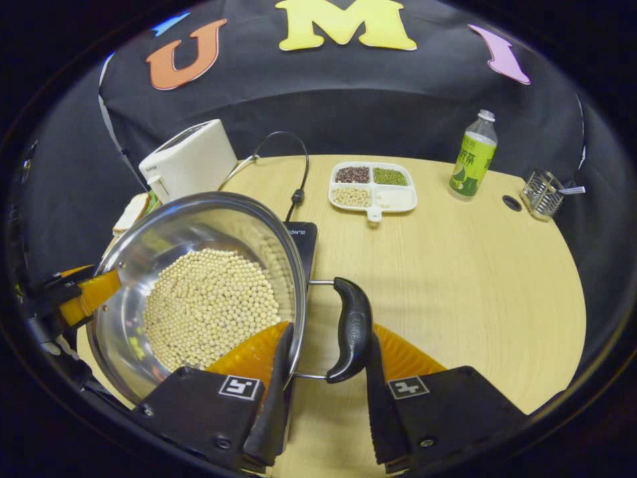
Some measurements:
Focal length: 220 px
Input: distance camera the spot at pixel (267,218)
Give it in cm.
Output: Close to 17.1 centimetres.
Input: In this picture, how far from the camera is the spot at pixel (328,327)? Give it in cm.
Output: That's 23.4 centimetres.
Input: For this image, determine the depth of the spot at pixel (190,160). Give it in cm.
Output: 33.3 centimetres from the camera.
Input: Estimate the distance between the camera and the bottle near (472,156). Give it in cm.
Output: Looks like 27.1 centimetres.
